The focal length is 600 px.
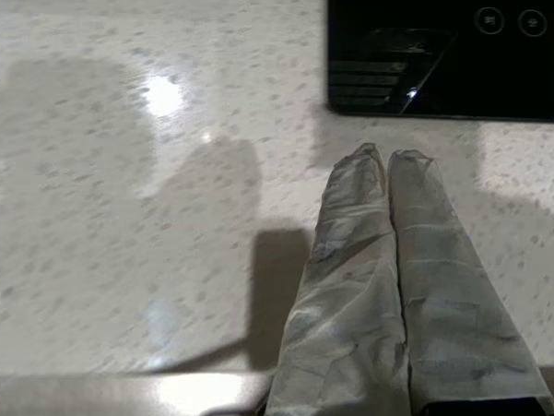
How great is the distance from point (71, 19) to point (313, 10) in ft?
0.338

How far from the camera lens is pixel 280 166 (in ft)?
0.833

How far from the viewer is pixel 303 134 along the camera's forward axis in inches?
10.09

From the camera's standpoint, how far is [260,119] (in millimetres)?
257

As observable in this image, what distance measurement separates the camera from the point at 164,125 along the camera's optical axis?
0.834 feet

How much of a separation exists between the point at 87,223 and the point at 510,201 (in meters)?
0.177

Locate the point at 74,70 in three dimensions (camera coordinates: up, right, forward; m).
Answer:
(0.057, -0.083, 0.256)

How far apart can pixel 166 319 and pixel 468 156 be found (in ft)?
0.473

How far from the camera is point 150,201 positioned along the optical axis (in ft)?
0.817

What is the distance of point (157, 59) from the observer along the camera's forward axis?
0.258m

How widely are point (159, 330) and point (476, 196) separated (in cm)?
14.3

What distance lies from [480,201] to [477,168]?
0.048 feet

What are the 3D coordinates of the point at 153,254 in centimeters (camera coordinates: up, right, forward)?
(-1.8, -4.9, 24.6)

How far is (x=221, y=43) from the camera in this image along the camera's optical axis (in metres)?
0.261

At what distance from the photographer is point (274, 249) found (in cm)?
24.7

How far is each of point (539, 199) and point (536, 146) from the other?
0.95 inches

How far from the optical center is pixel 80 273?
0.243 m

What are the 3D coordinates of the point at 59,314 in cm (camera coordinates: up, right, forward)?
(-4.1, -8.4, 24.0)
